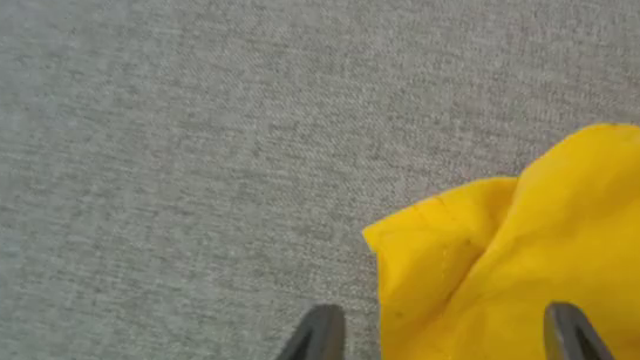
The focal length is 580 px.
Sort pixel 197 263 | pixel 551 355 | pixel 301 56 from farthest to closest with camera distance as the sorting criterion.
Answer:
1. pixel 301 56
2. pixel 197 263
3. pixel 551 355

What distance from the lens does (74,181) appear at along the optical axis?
0.156 meters

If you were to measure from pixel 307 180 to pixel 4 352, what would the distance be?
0.074 meters

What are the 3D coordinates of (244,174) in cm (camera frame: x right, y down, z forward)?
(-1.7, -0.1, 14.9)

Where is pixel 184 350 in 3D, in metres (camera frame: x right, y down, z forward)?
(-0.028, 0.037, 0.133)

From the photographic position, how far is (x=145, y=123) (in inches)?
6.32

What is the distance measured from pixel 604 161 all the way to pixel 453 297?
0.041 meters

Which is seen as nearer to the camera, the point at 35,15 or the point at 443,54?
the point at 443,54

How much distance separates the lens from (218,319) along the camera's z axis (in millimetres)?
135

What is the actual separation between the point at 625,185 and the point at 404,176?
53 mm

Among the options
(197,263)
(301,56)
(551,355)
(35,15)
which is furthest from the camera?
(35,15)

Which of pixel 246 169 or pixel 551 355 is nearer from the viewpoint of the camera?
pixel 551 355

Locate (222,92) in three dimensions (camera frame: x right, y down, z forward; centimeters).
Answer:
(-2.4, -2.2, 16.2)

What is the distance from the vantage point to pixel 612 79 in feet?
0.481

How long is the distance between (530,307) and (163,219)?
87 mm

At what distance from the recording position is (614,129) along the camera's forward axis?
0.114 m

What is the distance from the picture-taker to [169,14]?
17.8 centimetres

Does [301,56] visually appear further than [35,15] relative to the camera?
No

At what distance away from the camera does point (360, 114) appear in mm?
152

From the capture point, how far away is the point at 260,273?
13.7cm

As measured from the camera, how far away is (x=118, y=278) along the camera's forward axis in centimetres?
14.3

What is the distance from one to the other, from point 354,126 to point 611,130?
0.207ft

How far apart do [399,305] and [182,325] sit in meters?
0.051
